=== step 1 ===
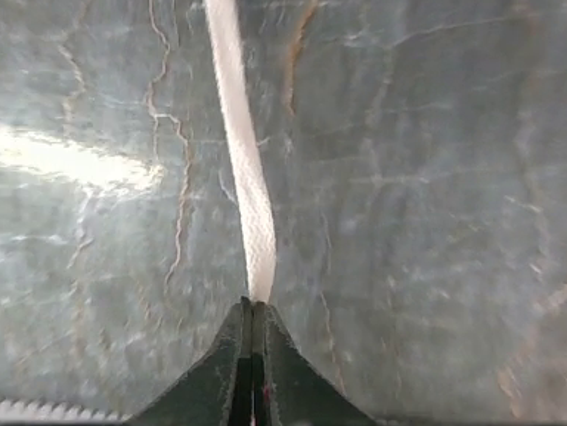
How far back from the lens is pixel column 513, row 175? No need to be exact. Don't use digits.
Nineteen centimetres.
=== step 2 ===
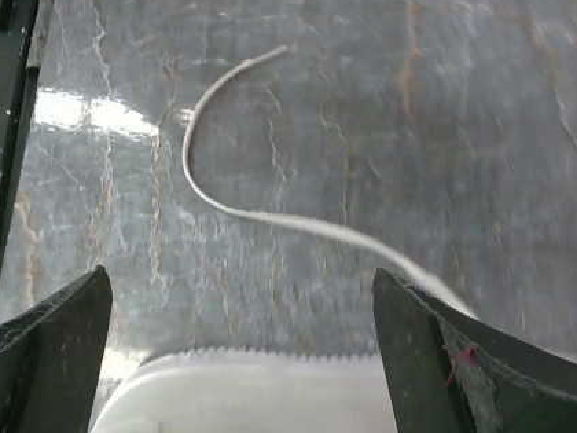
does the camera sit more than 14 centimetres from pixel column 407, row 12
Yes.
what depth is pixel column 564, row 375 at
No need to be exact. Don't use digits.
Eight centimetres.
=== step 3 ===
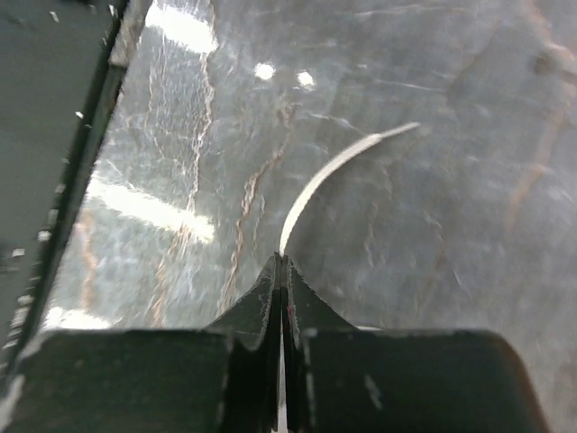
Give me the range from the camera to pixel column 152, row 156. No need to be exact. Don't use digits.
Fifteen centimetres.
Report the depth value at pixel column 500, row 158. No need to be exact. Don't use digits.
Sixteen centimetres.
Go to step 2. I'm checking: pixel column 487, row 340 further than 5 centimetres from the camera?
Yes.
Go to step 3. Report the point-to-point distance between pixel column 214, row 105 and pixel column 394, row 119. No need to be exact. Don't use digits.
Eight centimetres.
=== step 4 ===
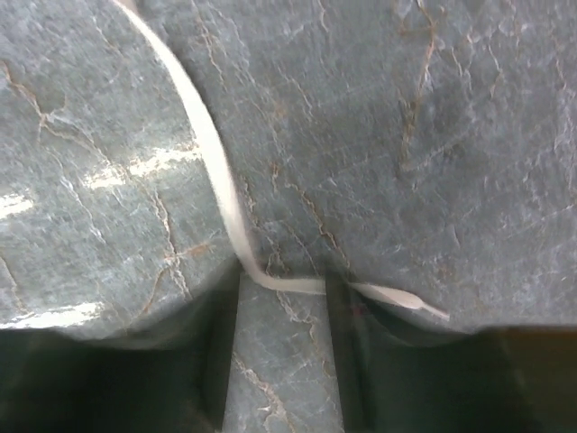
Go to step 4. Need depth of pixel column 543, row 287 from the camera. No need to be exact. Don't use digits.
Seventeen centimetres.
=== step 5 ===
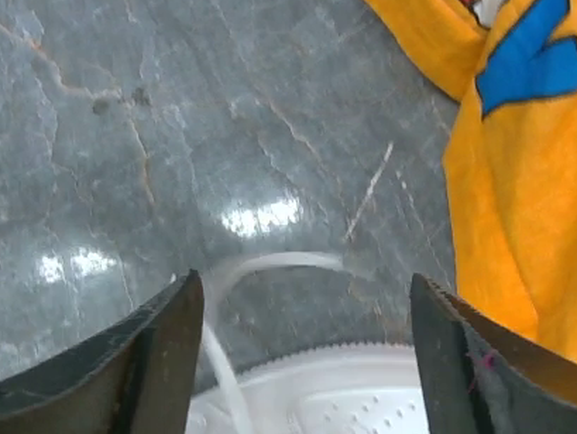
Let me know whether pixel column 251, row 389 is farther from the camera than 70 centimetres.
No.
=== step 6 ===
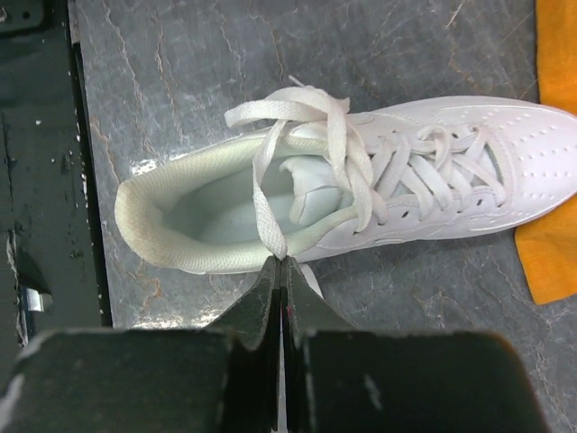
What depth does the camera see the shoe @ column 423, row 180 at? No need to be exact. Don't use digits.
Seventeen centimetres.
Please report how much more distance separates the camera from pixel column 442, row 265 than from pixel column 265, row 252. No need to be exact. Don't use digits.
Eight centimetres.
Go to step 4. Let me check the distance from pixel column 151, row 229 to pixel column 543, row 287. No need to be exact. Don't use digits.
Eighteen centimetres.
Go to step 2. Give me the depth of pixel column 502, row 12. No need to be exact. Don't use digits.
Twenty-seven centimetres.
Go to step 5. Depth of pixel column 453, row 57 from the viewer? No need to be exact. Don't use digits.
Thirty centimetres.
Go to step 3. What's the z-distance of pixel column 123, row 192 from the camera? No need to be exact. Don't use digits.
Fifteen centimetres.
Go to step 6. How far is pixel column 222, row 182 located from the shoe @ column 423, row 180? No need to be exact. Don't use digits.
Eleven centimetres.
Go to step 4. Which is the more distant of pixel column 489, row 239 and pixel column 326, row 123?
Pixel column 489, row 239.
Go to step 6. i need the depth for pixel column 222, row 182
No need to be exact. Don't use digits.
Twenty-one centimetres.
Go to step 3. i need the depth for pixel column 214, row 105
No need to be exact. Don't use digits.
Fourteen centimetres.
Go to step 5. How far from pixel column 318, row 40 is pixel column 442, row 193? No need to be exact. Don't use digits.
Twelve centimetres.
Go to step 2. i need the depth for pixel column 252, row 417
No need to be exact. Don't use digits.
Seventeen centimetres.
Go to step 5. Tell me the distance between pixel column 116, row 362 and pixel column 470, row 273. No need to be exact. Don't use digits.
Twenty-four centimetres.
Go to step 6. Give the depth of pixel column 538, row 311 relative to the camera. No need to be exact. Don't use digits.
Twenty-six centimetres.
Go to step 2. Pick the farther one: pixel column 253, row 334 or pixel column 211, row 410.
Pixel column 253, row 334.
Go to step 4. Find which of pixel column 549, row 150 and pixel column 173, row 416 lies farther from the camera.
Pixel column 549, row 150.
